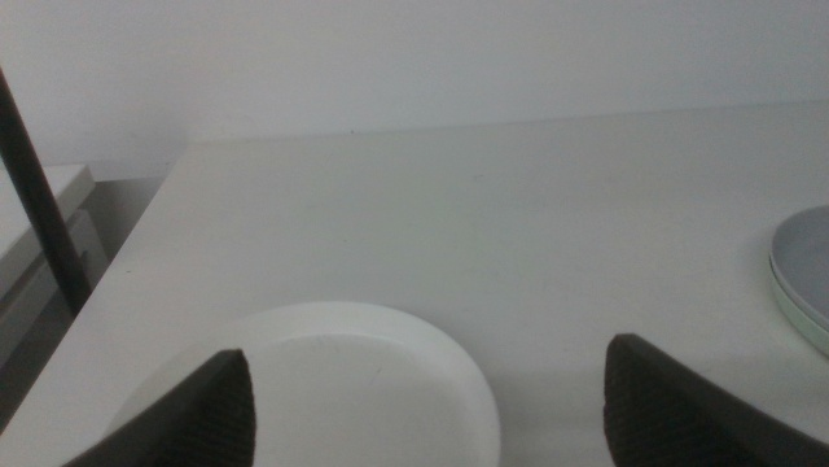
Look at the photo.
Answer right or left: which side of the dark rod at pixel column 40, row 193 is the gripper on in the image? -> Right
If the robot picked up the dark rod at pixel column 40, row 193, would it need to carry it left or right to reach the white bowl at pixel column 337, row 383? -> Right
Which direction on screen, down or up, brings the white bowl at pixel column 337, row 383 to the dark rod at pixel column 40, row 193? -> Up
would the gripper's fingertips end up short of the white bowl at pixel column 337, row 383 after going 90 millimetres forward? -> Yes
